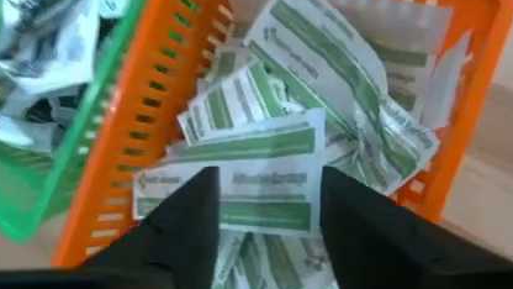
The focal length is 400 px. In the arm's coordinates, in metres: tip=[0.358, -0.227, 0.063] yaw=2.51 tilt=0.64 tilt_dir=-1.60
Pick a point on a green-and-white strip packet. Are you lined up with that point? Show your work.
Green-and-white strip packet: at (259, 173)
Going straight down, the gripper lands at: (283, 180)
Gap right in the image ≈ -0.008 m
Gap up in the image ≈ 0.001 m
Image right, in the arm's axes = (cos(yaw), sin(yaw)) = (cos(2.51), sin(2.51)) = (-0.807, 0.590)
Image up, in the arm's axes = (-sin(yaw), cos(yaw)) = (-0.590, -0.807)
Move = gap right · image right + gap up · image up = -0.008 · (-0.807, 0.590) + 0.001 · (-0.590, -0.807) = (0.006, -0.006) m
Target = tip + move = (0.358, -0.227) + (0.006, -0.006) = (0.364, -0.233) m
Length of the move = √(0.006² + (-0.006)²) = 0.008 m
Lined up (within 0.02 m)? 0.008 < 0.02, so yes
